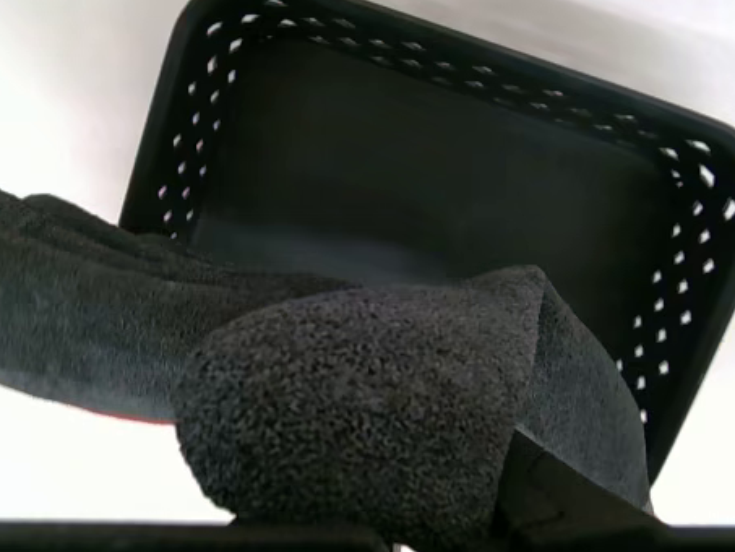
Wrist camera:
Going by depth from the camera, is the point at (461, 543) the nearer one relative to the point at (693, 260)? Yes or no?
Yes.

Camera distance of the point at (492, 213)? Answer in a sentence.
Relative to the camera, the point at (492, 213) sits at a depth of 9.3 inches.

Is the point at (495, 91) farther from the camera than the point at (542, 530)? Yes or no?
Yes.

how far is the point at (542, 530) from the point at (461, 543) in real life
Answer in a sentence.
The estimated distance from the point at (542, 530) to the point at (461, 543) is 0.5 inches.

How much depth separates the point at (234, 20) from the point at (4, 495)? Answer in a sentence.
From the viewpoint, the point at (4, 495) is farther than the point at (234, 20) by approximately 3.3 inches.

Taking depth into account, what's the distance between the point at (693, 260) and the point at (234, 20)? Answer in a sentence.
Measured in 3D, the distance from the point at (693, 260) to the point at (234, 20) is 6.6 inches.

Quick check: how far is the point at (4, 495) from the point at (495, 91)? Answer in a sentence.
From the point at (4, 495) to the point at (495, 91) it is 10.8 inches.

